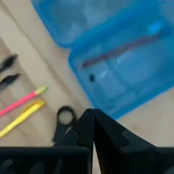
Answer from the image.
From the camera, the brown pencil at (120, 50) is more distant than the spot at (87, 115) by 20cm.
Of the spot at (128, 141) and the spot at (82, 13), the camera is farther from the spot at (82, 13).
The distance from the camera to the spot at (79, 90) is 29cm.
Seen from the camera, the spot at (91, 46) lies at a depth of 28cm.
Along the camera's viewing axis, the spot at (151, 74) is 29cm out.
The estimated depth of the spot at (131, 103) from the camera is 28cm.
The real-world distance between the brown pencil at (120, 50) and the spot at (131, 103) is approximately 10cm.
